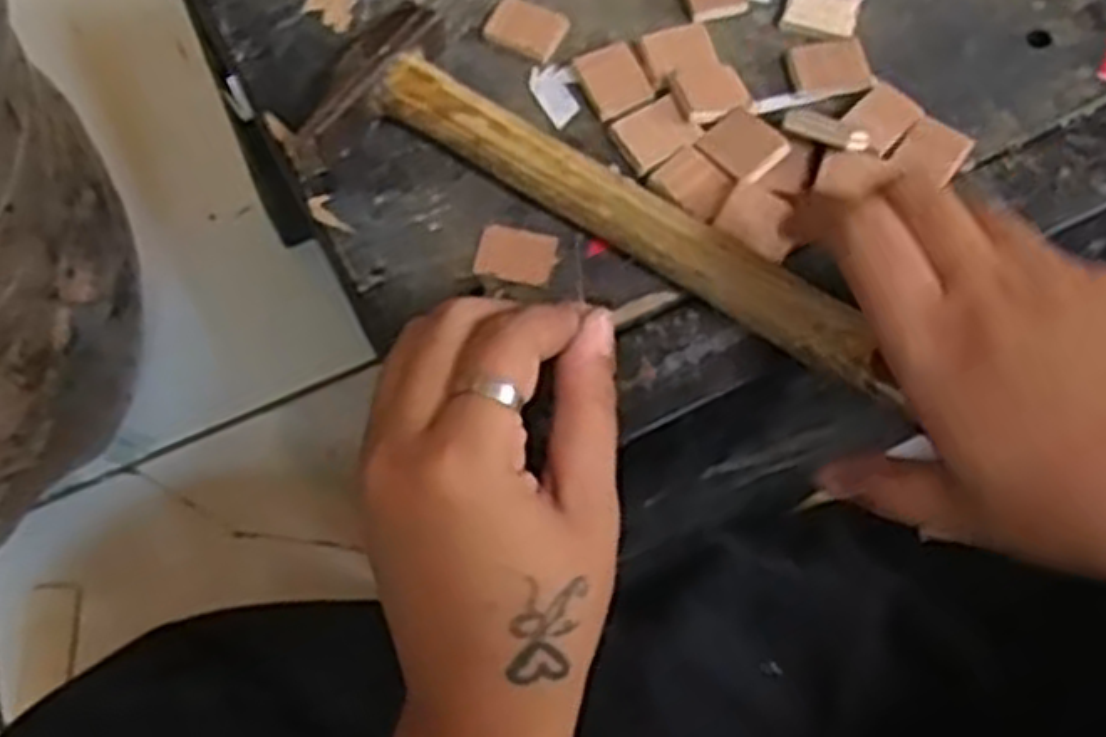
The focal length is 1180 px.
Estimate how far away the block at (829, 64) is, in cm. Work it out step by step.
Endpoints: (786, 68), (870, 68)
Actual span ≈ 2.8 cm
Apparent span = 870 - 786 = 84 px
Depth = focal length · actual span / apparent span = 1180 · 2.8 / 84 = 39.3 cm
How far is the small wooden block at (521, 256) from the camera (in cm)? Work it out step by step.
Endpoints: (477, 248), (557, 264)
Actual span ≈ 2.6 cm
Apparent span = √((557 - 477)² + (264 - 248)²) = 82 px
Depth = focal length · actual span / apparent span = 1180 · 2.6 / 82 = 37.4 cm
